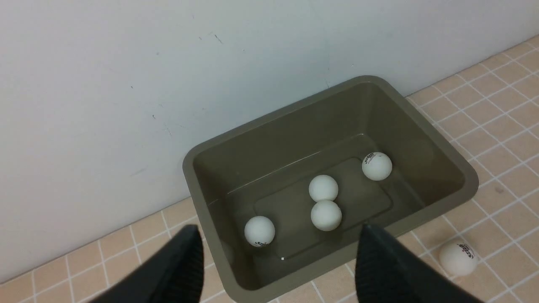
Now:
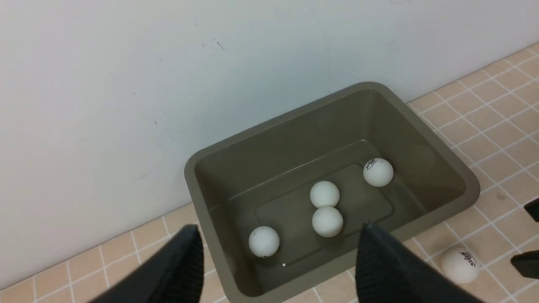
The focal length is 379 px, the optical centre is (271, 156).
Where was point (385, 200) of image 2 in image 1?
[384, 194]
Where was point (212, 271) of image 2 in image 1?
[211, 265]
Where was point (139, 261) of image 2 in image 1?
[138, 256]
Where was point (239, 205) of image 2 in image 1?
[238, 200]
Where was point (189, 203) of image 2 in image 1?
[188, 197]
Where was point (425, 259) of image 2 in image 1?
[423, 253]
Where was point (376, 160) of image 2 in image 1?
[375, 154]
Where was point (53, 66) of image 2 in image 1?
[49, 59]
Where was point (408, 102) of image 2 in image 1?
[407, 96]
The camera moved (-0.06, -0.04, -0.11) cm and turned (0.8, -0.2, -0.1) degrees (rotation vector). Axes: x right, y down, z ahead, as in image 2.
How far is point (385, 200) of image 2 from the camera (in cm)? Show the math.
Match in image 1: (384, 194)
Lens distortion: small
Without the rotation = (384, 194) rotated by (-0.8, 0.2, 0.1) degrees = (386, 200)
Disparity in x = 386 - 385 = 1 px, too small to triangulate
Estimated depth ≈ 53.4 cm
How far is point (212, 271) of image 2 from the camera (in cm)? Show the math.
Match in image 1: (211, 265)
Lens distortion: small
Without the rotation = (211, 265) rotated by (-0.8, 0.2, 0.1) degrees = (212, 271)
Disparity in x = 212 - 212 = 0 px, too small to triangulate
Estimated depth ≈ 50.5 cm
